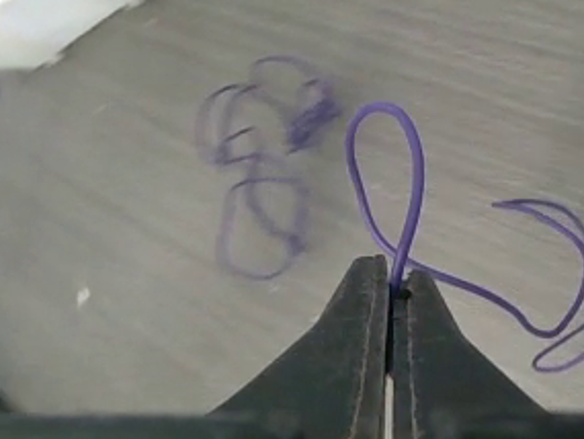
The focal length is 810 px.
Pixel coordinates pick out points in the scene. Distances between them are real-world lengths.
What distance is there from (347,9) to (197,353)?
0.715 feet

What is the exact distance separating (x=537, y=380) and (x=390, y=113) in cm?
15.4

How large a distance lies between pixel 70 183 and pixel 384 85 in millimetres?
258

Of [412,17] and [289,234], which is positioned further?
[289,234]

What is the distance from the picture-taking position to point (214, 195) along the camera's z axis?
0.49 meters

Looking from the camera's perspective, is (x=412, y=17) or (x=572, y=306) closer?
(x=572, y=306)

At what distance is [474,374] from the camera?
9.0 cm

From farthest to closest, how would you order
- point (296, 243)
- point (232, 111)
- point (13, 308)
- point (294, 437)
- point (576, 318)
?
point (13, 308) > point (232, 111) > point (296, 243) > point (576, 318) > point (294, 437)

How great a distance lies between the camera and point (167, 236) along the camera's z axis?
513 mm

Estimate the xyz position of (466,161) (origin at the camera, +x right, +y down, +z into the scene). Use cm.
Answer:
(8.6, -2.9, 38.6)

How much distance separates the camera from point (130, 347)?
52.5 centimetres

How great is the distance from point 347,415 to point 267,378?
15 millimetres

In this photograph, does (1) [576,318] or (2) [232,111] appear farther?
(2) [232,111]

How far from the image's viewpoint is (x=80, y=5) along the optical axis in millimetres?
547

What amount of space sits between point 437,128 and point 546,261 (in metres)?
0.09

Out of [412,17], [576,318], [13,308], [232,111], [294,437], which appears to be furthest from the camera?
[13,308]

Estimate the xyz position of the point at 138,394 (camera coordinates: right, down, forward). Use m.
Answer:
(-0.093, 0.107, 0.517)

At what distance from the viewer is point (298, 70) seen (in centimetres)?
45.8

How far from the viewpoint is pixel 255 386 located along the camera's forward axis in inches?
3.49

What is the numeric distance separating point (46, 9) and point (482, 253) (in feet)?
1.10

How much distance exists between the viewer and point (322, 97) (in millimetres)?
446

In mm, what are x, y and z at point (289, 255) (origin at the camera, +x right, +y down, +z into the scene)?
(0, 20, 451)

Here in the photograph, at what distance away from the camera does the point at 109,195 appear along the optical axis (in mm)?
552
